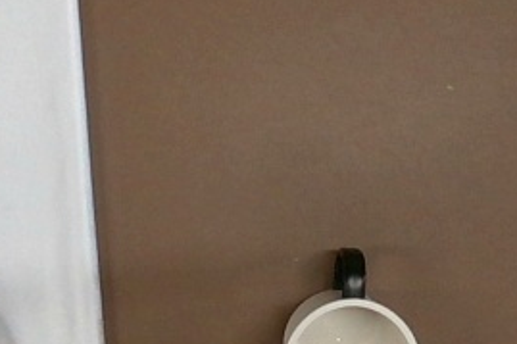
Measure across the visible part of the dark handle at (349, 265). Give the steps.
True size ≈ 3.7 cm
Edge pixels: (349, 248), (349, 296)
Size in the image = 296 − 248 = 48 px
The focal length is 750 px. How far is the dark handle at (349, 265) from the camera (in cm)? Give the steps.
Depth = focal length × true size / size in the image = 750 × 3.7 / 48 = 57.8 cm
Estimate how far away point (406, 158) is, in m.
0.58
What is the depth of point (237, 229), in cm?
58.3
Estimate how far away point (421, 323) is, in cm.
58.7
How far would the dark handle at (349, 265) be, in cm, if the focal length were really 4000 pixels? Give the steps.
Depth = focal length × true size / size in the image = 4000 × 3.7 / 48 = 308.3 cm
